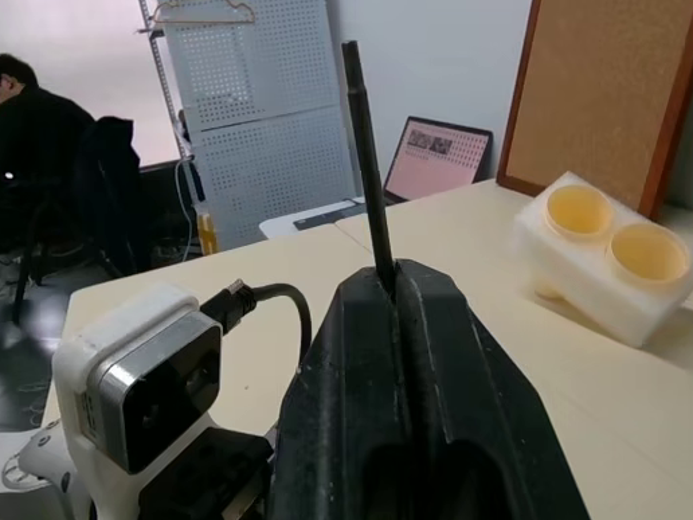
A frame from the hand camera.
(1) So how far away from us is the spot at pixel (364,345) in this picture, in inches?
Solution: approximately 2.8 inches
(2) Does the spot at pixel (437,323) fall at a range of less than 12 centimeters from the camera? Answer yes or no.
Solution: yes
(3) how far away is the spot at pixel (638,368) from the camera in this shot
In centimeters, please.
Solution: approximately 42.2 centimeters
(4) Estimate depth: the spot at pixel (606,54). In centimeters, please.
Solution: approximately 66.2 centimeters
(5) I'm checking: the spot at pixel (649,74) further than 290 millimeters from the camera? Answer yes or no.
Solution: yes
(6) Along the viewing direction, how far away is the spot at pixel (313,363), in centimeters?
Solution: approximately 7.0 centimeters
